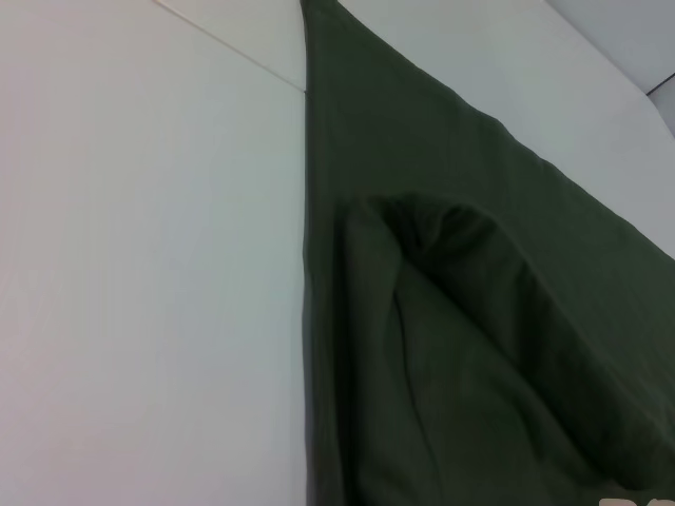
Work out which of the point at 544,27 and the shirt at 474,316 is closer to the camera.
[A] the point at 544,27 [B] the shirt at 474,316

[B]

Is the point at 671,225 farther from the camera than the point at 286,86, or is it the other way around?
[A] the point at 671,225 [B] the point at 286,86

[A]

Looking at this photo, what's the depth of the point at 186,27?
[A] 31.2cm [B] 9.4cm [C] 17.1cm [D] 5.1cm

[A]

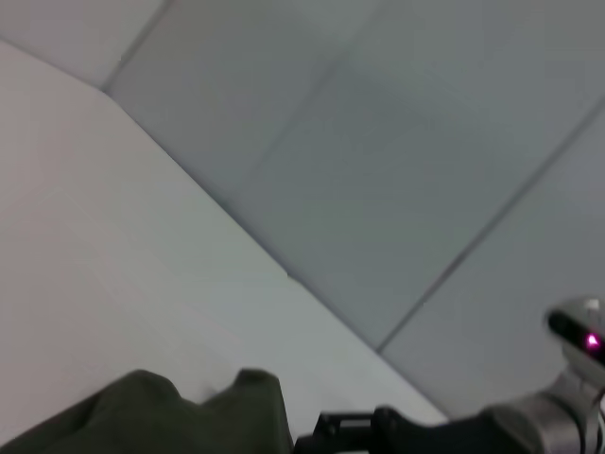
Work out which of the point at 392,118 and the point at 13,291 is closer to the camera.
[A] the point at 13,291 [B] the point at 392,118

[A]

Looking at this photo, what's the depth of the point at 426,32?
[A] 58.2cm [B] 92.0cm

[B]

